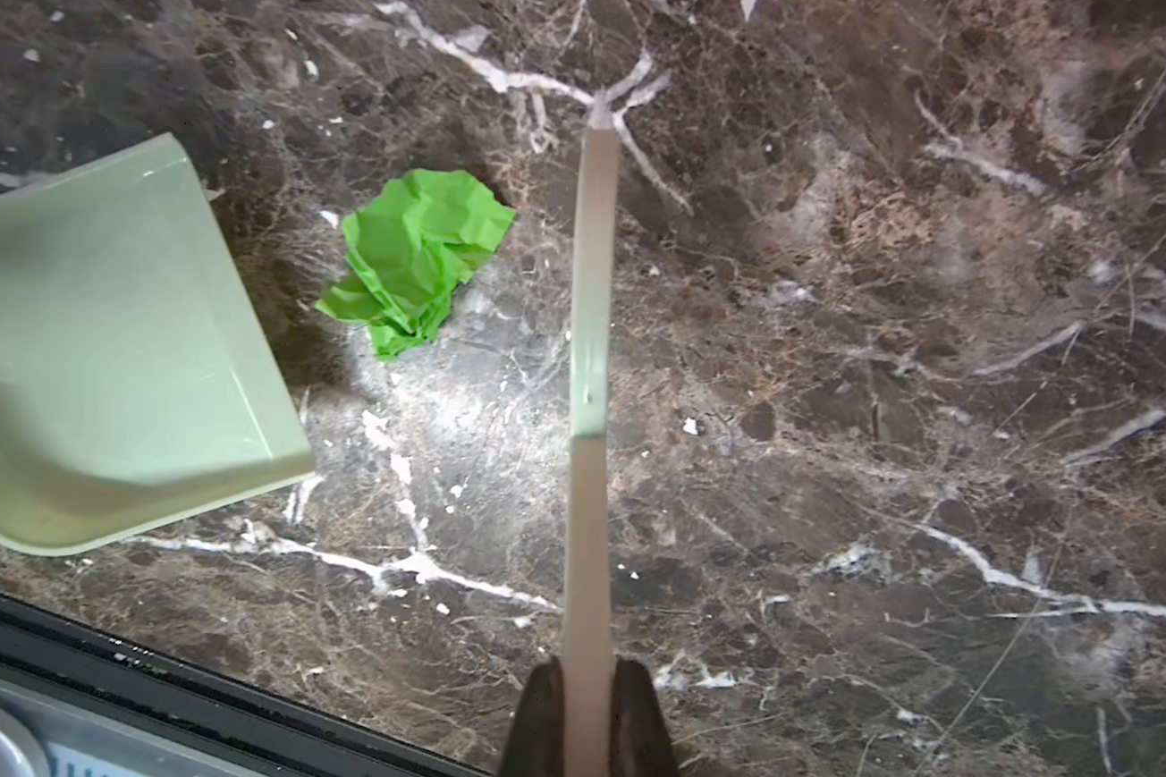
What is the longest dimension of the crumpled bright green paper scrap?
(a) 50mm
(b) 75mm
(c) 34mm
b
